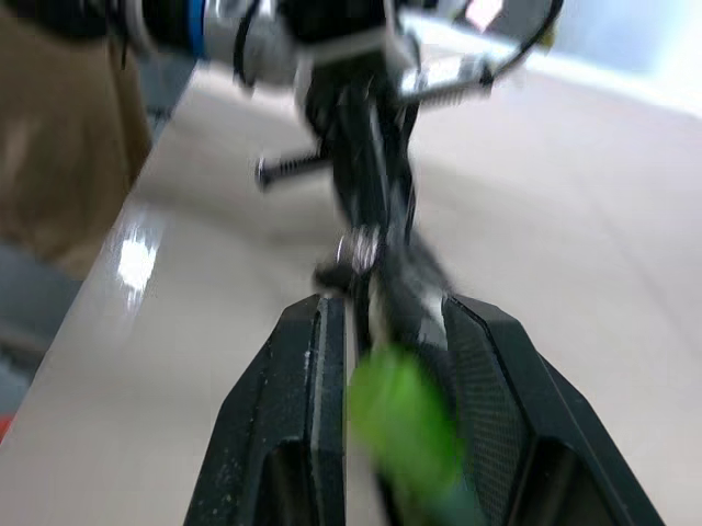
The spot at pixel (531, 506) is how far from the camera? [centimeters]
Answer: ~6.3 centimeters
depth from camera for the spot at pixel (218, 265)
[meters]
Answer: ~0.253 meters
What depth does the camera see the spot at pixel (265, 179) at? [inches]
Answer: ~8.8 inches
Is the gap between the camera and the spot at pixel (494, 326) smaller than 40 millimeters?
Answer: nope
